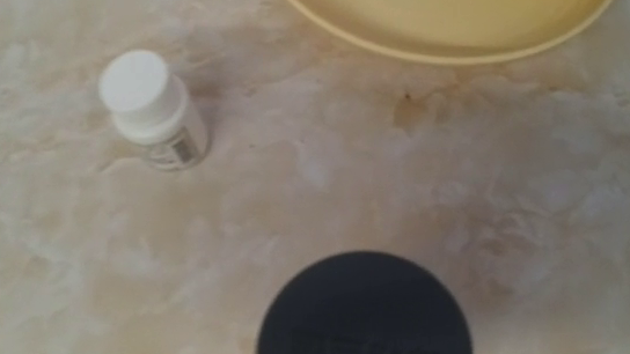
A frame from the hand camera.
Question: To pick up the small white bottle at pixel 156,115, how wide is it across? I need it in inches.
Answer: 1.3

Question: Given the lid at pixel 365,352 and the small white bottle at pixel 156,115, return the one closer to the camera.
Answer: lid

